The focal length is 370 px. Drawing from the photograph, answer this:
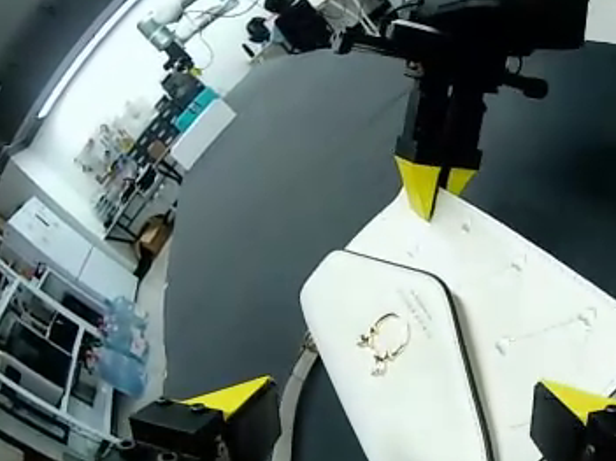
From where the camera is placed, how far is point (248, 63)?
15.710 ft

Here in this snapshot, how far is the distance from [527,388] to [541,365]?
11mm

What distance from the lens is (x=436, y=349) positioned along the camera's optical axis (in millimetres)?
158

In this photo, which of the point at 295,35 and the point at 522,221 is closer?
the point at 522,221

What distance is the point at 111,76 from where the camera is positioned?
446.6cm

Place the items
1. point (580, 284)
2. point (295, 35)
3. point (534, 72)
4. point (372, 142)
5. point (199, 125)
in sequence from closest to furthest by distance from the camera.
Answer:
point (580, 284) < point (534, 72) < point (372, 142) < point (199, 125) < point (295, 35)

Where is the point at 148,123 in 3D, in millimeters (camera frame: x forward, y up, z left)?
(4814, 1506, 2343)

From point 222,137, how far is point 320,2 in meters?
4.058

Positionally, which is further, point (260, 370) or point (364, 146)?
point (364, 146)

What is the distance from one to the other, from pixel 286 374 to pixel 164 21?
1.510m

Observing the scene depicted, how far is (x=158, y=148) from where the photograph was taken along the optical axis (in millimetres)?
4725

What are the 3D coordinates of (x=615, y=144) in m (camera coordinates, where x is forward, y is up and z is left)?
(0.199, 0.071, -0.219)

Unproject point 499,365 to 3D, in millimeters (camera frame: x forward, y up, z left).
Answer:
(131, -56, -77)

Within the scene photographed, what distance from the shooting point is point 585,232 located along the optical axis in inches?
7.28

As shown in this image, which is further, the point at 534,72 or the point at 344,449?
the point at 534,72

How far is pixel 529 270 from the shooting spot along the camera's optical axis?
0.477ft

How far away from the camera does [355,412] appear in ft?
0.578

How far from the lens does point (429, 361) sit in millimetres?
157

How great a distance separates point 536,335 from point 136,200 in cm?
549.8

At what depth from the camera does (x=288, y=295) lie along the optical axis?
15.18 inches

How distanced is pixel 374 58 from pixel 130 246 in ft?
16.979

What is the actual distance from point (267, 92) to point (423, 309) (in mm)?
1303

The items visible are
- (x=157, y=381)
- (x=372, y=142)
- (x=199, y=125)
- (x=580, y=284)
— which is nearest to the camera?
(x=580, y=284)
